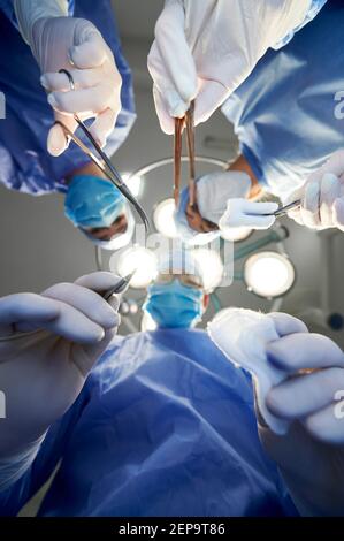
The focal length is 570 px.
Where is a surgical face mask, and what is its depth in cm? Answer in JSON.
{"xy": [174, 304], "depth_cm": 152.2}
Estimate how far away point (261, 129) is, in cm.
143.2
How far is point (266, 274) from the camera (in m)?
1.875
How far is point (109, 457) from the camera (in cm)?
117.8
